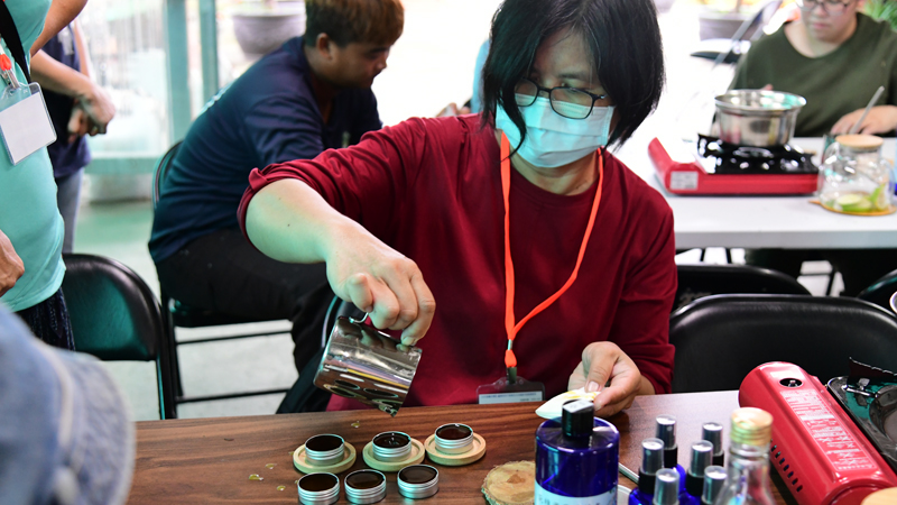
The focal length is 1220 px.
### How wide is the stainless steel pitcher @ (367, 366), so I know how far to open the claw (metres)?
0.10 m

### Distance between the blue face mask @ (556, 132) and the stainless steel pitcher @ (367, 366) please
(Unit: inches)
19 in

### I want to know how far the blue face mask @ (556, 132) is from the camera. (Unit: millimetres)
1611 mm

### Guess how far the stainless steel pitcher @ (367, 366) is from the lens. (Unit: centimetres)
130 cm

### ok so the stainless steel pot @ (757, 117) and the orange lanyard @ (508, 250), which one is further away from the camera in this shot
The stainless steel pot

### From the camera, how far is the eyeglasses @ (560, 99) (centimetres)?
160 cm

